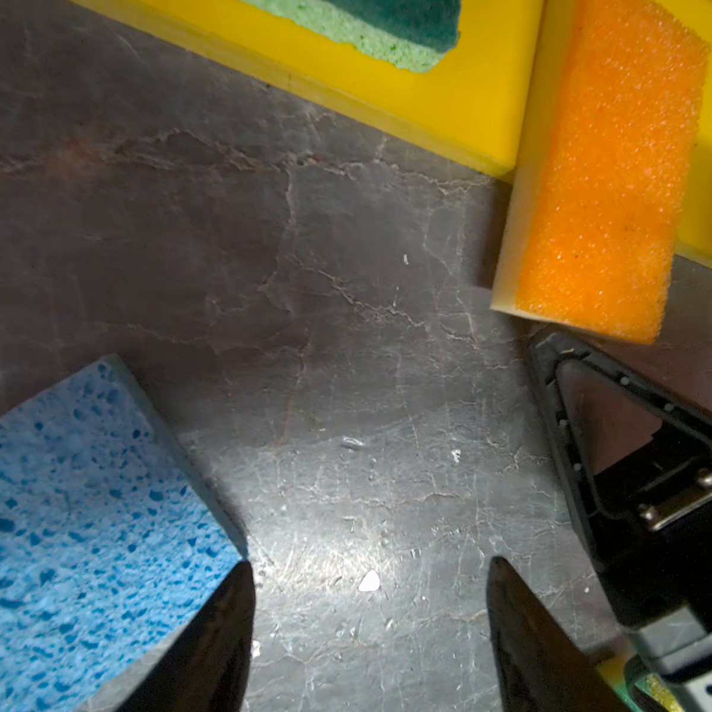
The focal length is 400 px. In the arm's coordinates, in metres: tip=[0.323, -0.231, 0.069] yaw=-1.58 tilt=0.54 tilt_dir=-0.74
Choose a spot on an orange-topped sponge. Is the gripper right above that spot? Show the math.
Orange-topped sponge: pixel (610, 127)
Where the gripper would land: (308, 489)
Gap right in the picture ≈ 0.106 m
Gap up in the picture ≈ 0.124 m
Picture right, in the arm's axes = (cos(yaw), sin(yaw)) = (cos(-1.58), sin(-1.58)) = (-0.009, -1.000)
Picture up, in the arm's axes = (-sin(yaw), cos(yaw)) = (1.000, -0.009)
Move = gap right × picture right + gap up × picture up = 0.106 × (-0.009, -1.000) + 0.124 × (1.000, -0.009) = (0.123, -0.107) m
Target = tip + move = (0.323, -0.231) + (0.123, -0.107) = (0.446, -0.338) m
Distance to move = √(0.123² + (-0.107)²) = 0.163 m
Lined up (within 0.02 m)? 0.163 ≥ 0.02, so no
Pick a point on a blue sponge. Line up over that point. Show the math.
Blue sponge: pixel (5, 574)
Where the gripper would land: (308, 489)
Gap right in the picture ≈ -0.084 m
Gap up in the picture ≈ -0.004 m
Picture right, in the arm's axes = (cos(yaw), sin(yaw)) = (cos(-1.58), sin(-1.58)) = (-0.009, -1.000)
Picture up, in the arm's axes = (-sin(yaw), cos(yaw)) = (1.000, -0.009)
Move = gap right × picture right + gap up × picture up = -0.084 × (-0.009, -1.000) + (-0.004) × (1.000, -0.009) = (-0.003, 0.084) m
Target = tip + move = (0.323, -0.231) + (-0.003, 0.084) = (0.320, -0.147) m
Distance to move = √((-0.003)² + 0.084²) = 0.084 m
Lined up already (within 0.02 m)? 0.084 ≥ 0.02, so no
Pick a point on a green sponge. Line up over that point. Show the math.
Green sponge: pixel (404, 33)
Where the gripper would land: (308, 489)
Gap right in the picture ≈ 0.024 m
Gap up in the picture ≈ 0.138 m
Picture right, in the arm's axes = (cos(yaw), sin(yaw)) = (cos(-1.58), sin(-1.58)) = (-0.009, -1.000)
Picture up, in the arm's axes = (-sin(yaw), cos(yaw)) = (1.000, -0.009)
Move = gap right × picture right + gap up × picture up = 0.024 × (-0.009, -1.000) + 0.138 × (1.000, -0.009) = (0.138, -0.025) m
Target = tip + move = (0.323, -0.231) + (0.138, -0.025) = (0.461, -0.256) m
Distance to move = √(0.138² + (-0.025)²) = 0.140 m
Lined up already (within 0.02 m)? 0.140 ≥ 0.02, so no
